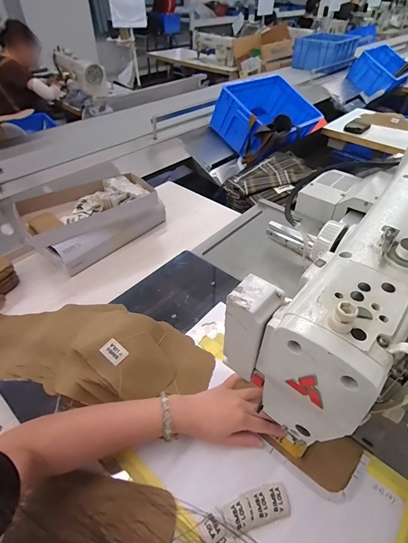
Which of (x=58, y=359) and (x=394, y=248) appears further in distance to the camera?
(x=58, y=359)

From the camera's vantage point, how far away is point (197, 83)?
2.06 meters

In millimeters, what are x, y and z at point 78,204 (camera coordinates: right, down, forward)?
(-314, -168, 767)

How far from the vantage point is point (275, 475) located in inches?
15.98

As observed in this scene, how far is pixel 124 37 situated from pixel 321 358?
2545 mm

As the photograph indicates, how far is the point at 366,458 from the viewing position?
416mm

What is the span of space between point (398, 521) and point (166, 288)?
1.623 feet

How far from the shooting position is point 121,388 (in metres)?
0.45

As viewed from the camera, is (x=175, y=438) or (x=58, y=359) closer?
(x=175, y=438)

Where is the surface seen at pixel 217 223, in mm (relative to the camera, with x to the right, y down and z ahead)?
(37, -129, 830)

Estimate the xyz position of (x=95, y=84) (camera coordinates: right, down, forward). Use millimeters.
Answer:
(-758, -1301, 2131)

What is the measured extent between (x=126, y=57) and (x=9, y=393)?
2.40 m

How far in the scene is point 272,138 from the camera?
4.434 ft

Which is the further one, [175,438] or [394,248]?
[175,438]

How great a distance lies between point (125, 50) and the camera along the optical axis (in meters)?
2.14

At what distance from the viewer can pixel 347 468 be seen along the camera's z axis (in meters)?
0.41

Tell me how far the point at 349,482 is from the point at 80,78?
255.4 cm

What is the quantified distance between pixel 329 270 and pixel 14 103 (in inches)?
100.69

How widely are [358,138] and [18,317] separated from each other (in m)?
1.86

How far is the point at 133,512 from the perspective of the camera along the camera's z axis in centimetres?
38.6

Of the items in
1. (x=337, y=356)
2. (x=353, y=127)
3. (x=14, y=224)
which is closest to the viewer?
(x=337, y=356)

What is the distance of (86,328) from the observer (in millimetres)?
529

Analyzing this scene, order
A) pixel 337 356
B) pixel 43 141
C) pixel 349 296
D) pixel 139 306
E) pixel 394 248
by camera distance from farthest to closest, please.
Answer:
pixel 43 141 > pixel 139 306 > pixel 394 248 > pixel 349 296 > pixel 337 356
